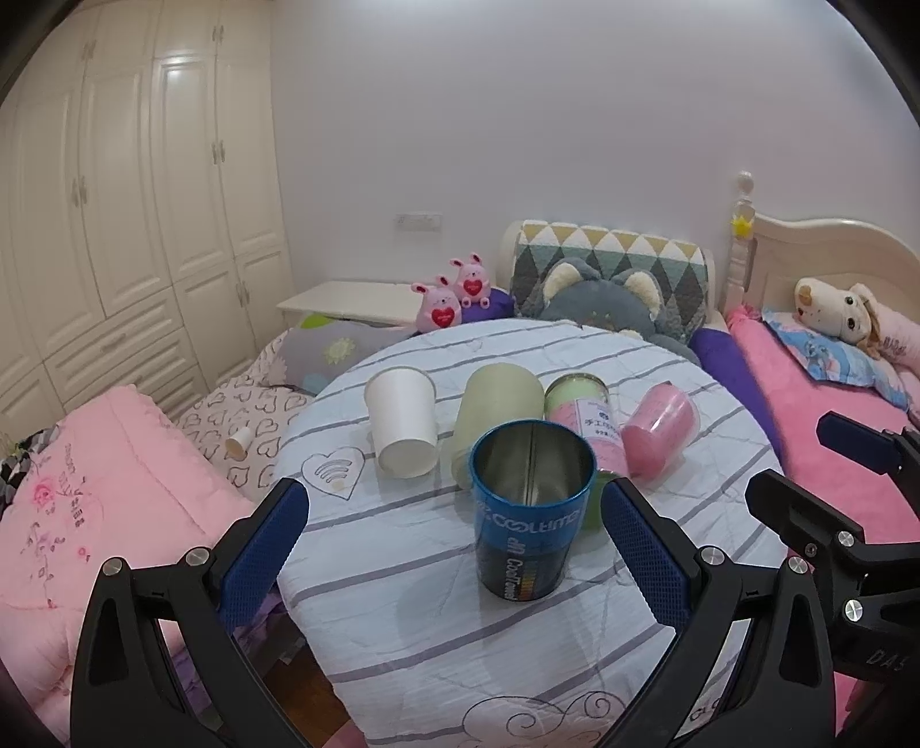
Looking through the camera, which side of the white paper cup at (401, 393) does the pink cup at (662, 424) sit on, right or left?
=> right
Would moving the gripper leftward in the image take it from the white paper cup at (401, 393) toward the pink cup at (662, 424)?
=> no
